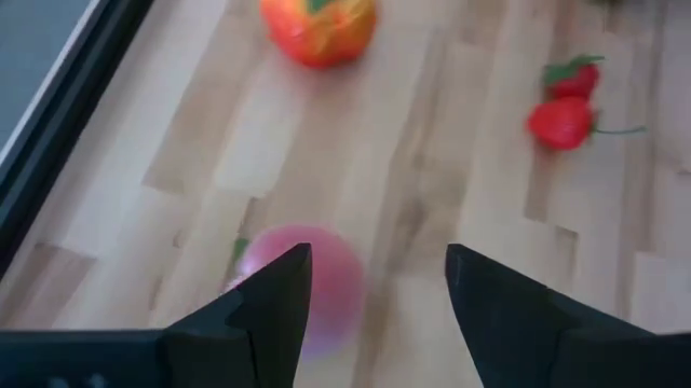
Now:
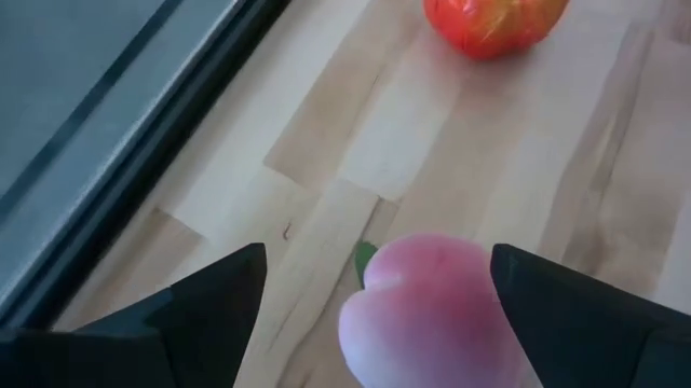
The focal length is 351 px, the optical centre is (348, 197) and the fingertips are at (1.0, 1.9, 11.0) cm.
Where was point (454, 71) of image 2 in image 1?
[301, 81]
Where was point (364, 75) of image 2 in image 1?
[225, 92]
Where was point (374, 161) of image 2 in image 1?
[243, 167]
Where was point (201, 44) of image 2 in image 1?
[62, 58]
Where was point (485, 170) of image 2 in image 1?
[334, 164]
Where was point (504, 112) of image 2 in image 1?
[346, 112]
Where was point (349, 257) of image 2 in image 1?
[232, 253]
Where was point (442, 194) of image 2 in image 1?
[302, 187]
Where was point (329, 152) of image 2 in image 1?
[203, 164]
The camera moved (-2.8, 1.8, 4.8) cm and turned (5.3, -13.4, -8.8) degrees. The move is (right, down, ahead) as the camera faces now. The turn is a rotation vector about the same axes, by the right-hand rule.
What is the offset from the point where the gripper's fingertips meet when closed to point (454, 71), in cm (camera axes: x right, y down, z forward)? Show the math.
Same point in image 1: (301, 81)
Lens distortion: small
With the camera's turn undone = (301, 81) rotated by (-5.3, 13.4, 8.8) degrees = (399, 116)
Disparity in x = 399 − 454 = -55 px
Pixels from centre = 399 − 348 = 51 px
Depth = (focal length × move right − pixels from centre × move ahead) / disparity = (351 × (-2.8) − 51 × 4.8) / (-55) = (-982.8 − 244.8) / (-55) = -1227.6 / (-55) = 22.3 cm
Right of the camera = (x − centre x) × depth / focal length = (454 − 348) × 22.3 / 351 = 6.7 cm
Down from the camera = (y − centre y) × depth / focal length = (71 − 197) × 22.3 / 351 = -8.0 cm
Offset = (right, down, depth) − fingertips = (6.7, -8.0, 22.3) − (1.0, 1.9, 11.0) = (5.7, -9.9, 11.3) cm
Would closing now pinch that exact spot? no
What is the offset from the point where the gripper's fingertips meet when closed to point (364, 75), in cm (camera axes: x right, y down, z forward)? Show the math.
Same point in image 1: (225, 92)
Lens distortion: small
With the camera's turn undone = (225, 92) rotated by (-5.3, 13.4, 8.8) degrees = (327, 120)
Disparity in y = 120 − 75 = 45 px
Pixels from centre = 120 − 197 = -77 px
Depth = (focal length × move down − pixels from centre × move ahead) / disparity = (351 × 1.8 − (-77) × 4.8) / 45 = (631.8 − (-369.6)) / 45 = 1001.4 / 45 = 22.3 cm
Right of the camera = (x − centre x) × depth / focal length = (364 − 348) × 22.3 / 351 = 1.0 cm
Down from the camera = (y − centre y) × depth / focal length = (75 − 197) × 22.3 / 351 = -7.8 cm
Offset = (right, down, depth) − fingertips = (1.0, -7.8, 22.3) − (1.0, 1.9, 11.0) = (0.0, -9.7, 11.3) cm
Would closing now pinch that exact spot? no
